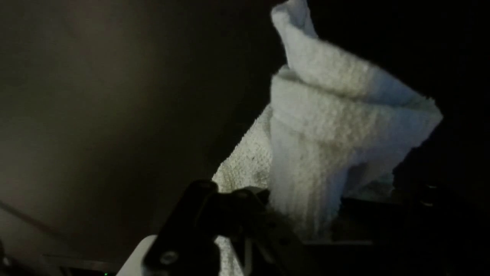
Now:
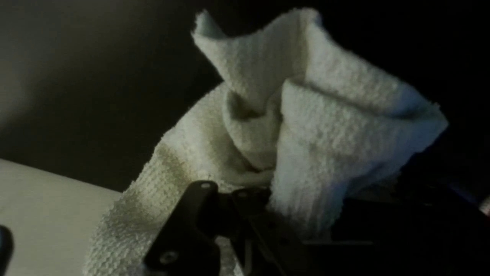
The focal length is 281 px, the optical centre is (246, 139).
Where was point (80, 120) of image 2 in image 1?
hidden
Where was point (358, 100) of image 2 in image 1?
moved
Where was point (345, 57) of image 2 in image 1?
moved
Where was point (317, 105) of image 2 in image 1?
moved
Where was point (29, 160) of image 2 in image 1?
hidden
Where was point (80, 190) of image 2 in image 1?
hidden
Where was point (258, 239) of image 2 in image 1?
on the gripper
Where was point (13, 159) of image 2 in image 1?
hidden
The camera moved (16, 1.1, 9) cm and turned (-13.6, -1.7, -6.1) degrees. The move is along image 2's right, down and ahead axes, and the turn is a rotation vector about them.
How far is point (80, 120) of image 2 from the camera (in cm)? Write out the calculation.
Same point in image 1: hidden, so can't triangulate
Depth ≈ 21.6 cm
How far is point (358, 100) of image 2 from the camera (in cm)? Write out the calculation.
Same point in image 1: it moved, so can't triangulate
Depth ≈ 11.1 cm
